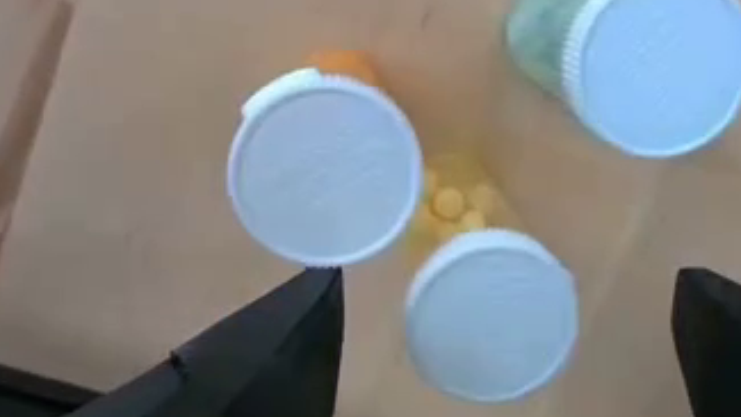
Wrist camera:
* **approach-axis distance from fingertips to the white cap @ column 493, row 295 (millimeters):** 12
